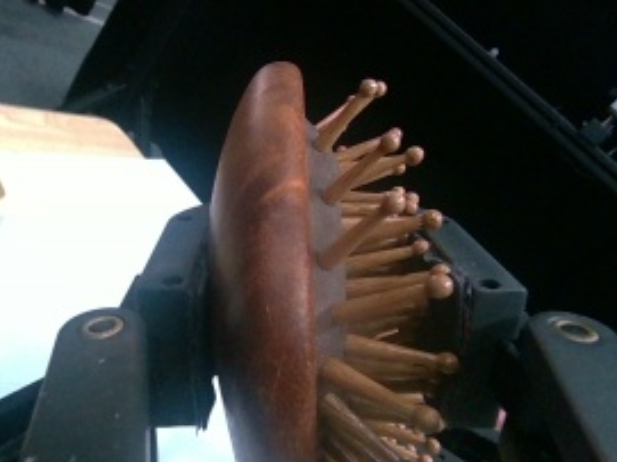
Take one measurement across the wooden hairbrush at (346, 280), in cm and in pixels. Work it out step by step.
Actual size ≈ 3.9 cm
Endpoints: (216, 285), (448, 277)
Apparent size = √((448 - 216)² + (285 - 277)²) = 232 px
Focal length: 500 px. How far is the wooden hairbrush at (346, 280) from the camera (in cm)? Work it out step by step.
Distance = focal length · actual size / apparent size = 500 · 3.9 / 232 = 8.4 cm
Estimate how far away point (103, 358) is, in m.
0.066
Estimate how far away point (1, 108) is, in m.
0.507
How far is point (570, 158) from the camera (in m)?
0.949
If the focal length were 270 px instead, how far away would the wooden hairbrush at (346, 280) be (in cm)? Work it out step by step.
Distance = focal length · actual size / apparent size = 270 · 3.9 / 232 = 4.5 cm
